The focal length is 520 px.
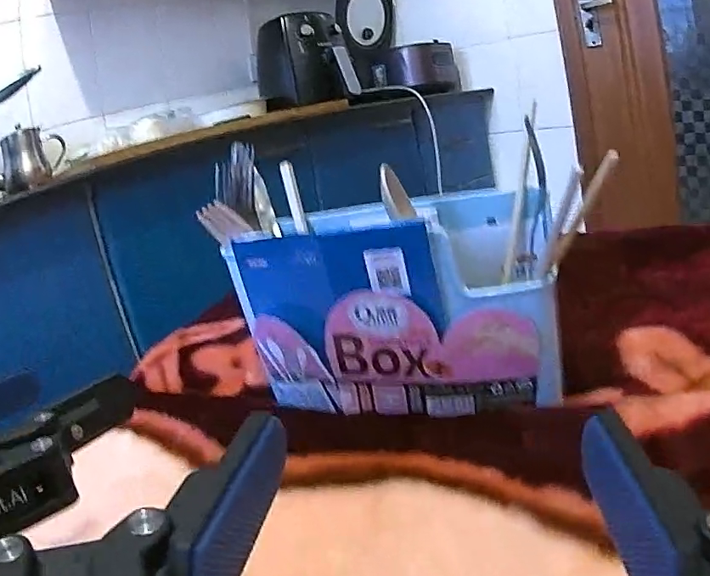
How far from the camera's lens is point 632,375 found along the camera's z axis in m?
0.288

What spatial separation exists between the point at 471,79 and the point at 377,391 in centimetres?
150.0

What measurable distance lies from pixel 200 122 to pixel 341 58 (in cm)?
38.9

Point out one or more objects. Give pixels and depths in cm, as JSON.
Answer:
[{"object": "box", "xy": [397, 315], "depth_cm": 26.3}, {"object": "blue counter", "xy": [6, 272], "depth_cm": 62.7}]

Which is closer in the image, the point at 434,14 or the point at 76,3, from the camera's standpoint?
the point at 76,3

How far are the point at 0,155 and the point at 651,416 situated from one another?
4.243 ft

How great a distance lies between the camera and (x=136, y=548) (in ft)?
0.236

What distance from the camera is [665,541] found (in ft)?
0.214

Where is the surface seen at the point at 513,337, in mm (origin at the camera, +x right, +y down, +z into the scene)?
(80, 25, 255)

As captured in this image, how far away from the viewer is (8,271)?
630mm

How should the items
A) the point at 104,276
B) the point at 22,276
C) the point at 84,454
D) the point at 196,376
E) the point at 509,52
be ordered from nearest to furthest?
1. the point at 84,454
2. the point at 196,376
3. the point at 22,276
4. the point at 104,276
5. the point at 509,52

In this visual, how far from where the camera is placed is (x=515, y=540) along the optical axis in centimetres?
18.1

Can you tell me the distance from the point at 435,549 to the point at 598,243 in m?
0.399

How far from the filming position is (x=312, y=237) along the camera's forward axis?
26.8cm

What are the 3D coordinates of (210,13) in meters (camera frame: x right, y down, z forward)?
(-0.453, -0.799, 1.350)

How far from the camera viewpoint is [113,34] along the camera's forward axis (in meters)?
1.152

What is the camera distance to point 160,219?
80.9cm

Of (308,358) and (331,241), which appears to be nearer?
(331,241)
